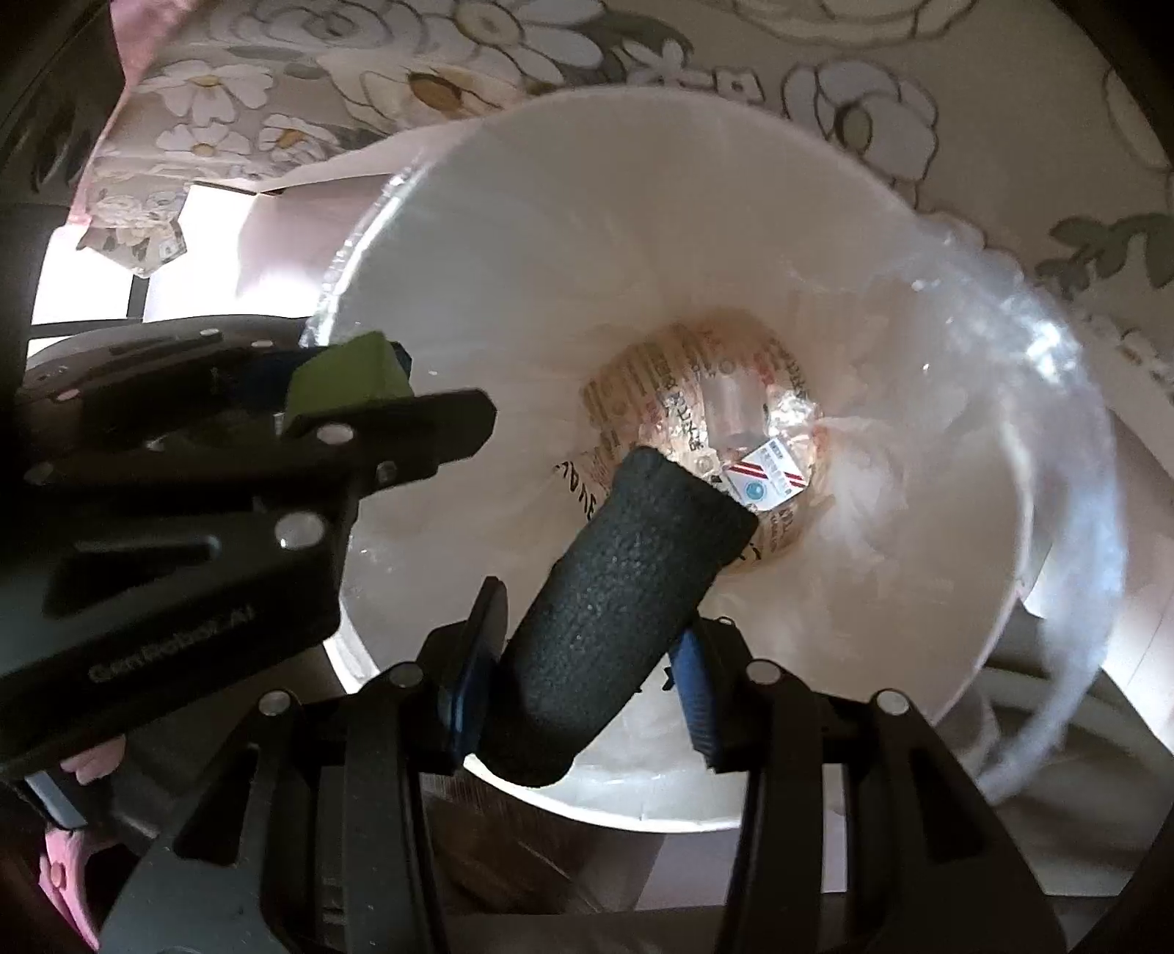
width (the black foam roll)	29 mm
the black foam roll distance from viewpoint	85 mm
